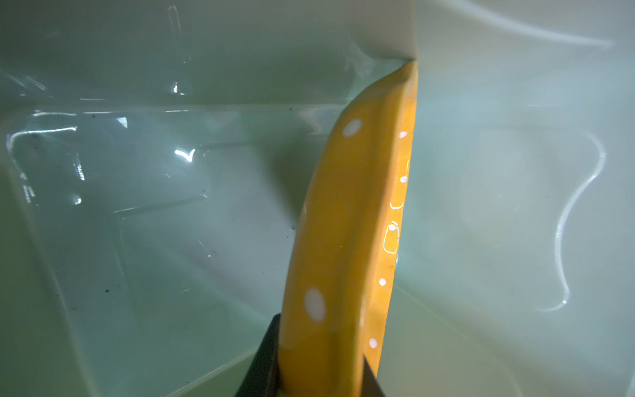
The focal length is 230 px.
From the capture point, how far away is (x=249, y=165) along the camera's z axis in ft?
0.576

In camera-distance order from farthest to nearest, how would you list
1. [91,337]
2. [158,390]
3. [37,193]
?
1. [158,390]
2. [91,337]
3. [37,193]

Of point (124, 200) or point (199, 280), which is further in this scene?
point (199, 280)

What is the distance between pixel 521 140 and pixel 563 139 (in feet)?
0.075

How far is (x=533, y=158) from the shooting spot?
19.0 cm

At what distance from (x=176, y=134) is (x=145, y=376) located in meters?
0.162

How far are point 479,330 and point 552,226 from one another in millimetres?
106

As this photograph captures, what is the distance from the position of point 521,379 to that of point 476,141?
0.603ft

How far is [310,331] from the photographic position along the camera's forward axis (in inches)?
2.28

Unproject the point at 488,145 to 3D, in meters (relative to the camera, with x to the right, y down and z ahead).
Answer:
(0.151, -0.044, 0.212)

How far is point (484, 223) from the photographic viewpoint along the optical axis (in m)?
0.224

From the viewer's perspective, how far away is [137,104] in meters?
0.132

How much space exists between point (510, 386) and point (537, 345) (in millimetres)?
42

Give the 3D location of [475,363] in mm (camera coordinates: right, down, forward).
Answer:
(132, 129, 204)

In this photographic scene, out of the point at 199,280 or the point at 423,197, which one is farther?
the point at 423,197

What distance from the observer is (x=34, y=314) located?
123 millimetres

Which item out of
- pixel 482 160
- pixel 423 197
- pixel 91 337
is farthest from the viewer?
pixel 423 197

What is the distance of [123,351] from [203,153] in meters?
0.135

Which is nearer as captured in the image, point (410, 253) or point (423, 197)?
point (423, 197)

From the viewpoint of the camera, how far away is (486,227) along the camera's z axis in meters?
0.223

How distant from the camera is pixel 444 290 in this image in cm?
25.6

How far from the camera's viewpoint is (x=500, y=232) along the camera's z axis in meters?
0.215

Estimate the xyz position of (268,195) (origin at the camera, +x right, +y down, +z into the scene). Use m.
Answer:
(-0.041, -0.003, 0.190)
